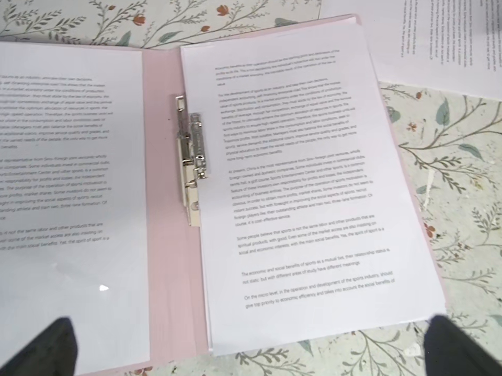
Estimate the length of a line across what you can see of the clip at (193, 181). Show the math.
Physical size: about 11.5 cm
Edges: (188, 111), (197, 226)
Size in pixels = sqrt((197 - 188)^2 + (226 - 111)^2) = 115 px
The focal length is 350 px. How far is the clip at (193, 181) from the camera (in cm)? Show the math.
Distance = focal length * physical size / size in pixels = 350 * 11.5 / 115 = 35.0 cm
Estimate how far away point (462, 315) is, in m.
0.32
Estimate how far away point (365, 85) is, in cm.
39.6
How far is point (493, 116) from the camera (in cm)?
38.1
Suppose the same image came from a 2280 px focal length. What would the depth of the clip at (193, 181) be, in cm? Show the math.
Distance = focal length * physical size / size in pixels = 2280 * 11.5 / 115 = 228.0 cm
